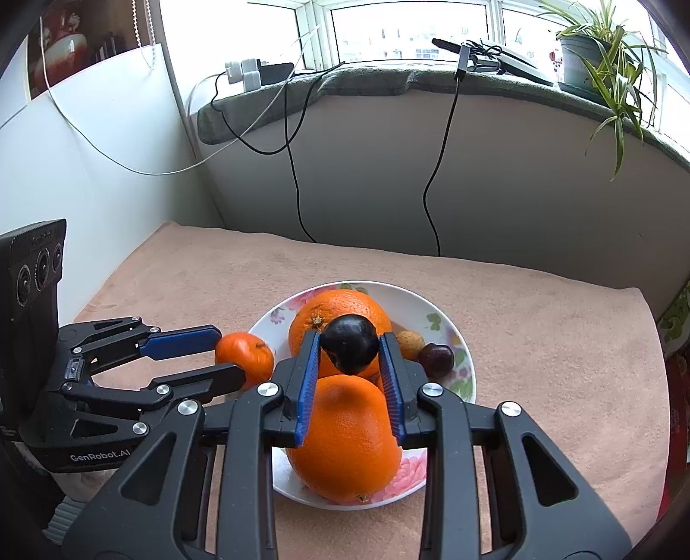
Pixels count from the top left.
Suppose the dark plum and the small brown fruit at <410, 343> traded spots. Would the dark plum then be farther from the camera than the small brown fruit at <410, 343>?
yes
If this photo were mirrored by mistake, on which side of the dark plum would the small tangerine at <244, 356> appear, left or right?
right
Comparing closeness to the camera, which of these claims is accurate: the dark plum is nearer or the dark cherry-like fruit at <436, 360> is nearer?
the dark plum is nearer
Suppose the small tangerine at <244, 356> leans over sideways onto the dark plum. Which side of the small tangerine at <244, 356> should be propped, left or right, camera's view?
right
